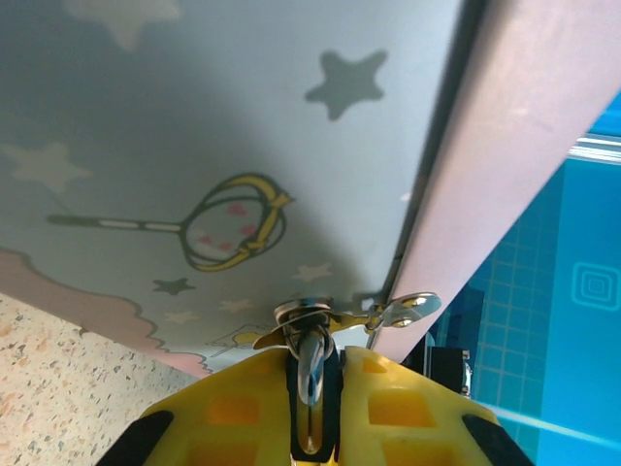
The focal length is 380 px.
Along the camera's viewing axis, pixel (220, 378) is 75mm out.
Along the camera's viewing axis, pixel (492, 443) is 54mm out.
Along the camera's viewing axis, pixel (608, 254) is 661mm out.
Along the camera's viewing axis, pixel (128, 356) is 171mm out.
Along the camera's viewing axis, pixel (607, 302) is 641mm out.
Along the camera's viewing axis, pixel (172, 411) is 63mm out.
